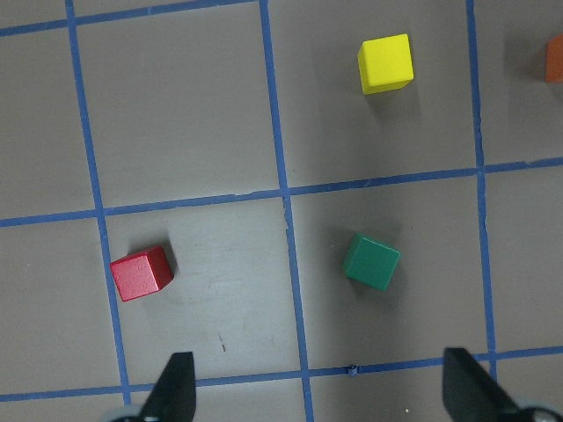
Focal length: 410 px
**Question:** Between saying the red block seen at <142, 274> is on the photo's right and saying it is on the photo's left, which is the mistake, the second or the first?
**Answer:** The first.

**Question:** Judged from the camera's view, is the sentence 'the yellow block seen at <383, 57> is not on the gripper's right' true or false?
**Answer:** False.

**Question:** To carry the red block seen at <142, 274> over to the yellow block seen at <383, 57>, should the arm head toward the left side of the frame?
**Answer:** No.

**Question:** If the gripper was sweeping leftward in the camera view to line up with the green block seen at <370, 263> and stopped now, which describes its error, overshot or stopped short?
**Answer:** Overshot.

